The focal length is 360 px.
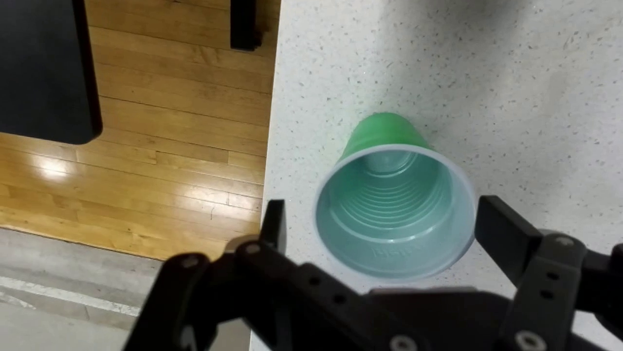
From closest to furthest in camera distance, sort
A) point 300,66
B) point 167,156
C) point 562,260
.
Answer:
point 562,260, point 300,66, point 167,156

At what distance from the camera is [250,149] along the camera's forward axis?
3.972 ft

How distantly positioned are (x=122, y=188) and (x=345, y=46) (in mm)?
1302

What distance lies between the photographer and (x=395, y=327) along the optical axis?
0.240 ft

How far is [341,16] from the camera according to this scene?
0.860 feet

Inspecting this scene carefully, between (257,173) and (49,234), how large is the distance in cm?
94.9

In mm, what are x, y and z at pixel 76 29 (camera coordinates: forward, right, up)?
(297, -197, 121)

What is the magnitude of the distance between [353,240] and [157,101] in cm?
113.4

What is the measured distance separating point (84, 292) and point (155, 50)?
1.132m

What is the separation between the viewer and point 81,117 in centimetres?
33.1

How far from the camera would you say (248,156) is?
1.222 m

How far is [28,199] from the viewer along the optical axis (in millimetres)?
1405

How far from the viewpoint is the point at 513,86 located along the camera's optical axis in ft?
0.872

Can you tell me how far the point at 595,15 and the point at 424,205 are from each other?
172mm

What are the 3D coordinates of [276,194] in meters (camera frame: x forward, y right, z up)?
(0.331, -0.035, -0.018)

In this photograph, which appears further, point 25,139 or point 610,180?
point 25,139

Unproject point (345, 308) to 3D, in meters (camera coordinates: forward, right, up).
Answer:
(0.082, 0.007, -0.031)

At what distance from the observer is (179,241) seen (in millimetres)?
1408

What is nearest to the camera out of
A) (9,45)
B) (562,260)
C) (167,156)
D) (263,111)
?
(562,260)

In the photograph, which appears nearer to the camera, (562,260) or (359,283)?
(562,260)

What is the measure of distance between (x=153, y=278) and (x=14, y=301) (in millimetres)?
752

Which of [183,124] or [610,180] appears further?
[183,124]

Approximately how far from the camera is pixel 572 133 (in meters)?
0.274
